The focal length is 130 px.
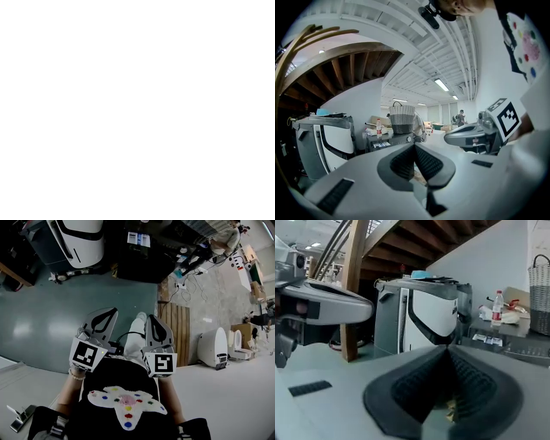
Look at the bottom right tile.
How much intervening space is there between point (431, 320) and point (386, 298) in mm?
418

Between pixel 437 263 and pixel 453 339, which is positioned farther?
pixel 437 263

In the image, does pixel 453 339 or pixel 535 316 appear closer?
pixel 535 316

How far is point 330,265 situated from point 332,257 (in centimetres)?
17.9

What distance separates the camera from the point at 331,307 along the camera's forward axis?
0.125 meters

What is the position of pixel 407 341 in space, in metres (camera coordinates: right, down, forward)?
(-0.037, 0.087, 1.065)

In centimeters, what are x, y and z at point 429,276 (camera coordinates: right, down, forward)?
(14.3, -48.4, 111.8)

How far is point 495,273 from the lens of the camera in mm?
1601

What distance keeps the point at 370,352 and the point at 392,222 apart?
1.665 m

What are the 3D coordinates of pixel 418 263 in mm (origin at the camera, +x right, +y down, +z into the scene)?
(60, -1138, 2101)

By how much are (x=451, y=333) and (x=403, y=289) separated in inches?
21.50

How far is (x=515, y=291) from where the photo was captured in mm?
1495

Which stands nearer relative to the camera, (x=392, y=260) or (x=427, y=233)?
(x=427, y=233)

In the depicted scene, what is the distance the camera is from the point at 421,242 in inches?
58.69

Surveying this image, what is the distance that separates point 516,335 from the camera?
22.38 inches

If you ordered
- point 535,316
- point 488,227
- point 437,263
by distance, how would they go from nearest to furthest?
point 535,316, point 488,227, point 437,263

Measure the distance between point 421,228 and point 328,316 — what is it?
1.649 meters

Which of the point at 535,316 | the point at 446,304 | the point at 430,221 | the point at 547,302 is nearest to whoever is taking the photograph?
the point at 547,302

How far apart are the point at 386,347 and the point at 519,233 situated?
93.10 inches

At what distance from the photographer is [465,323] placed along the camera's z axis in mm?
1648

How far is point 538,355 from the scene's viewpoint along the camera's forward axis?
504mm

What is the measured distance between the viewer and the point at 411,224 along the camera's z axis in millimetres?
1123

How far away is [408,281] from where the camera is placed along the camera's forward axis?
1.003m
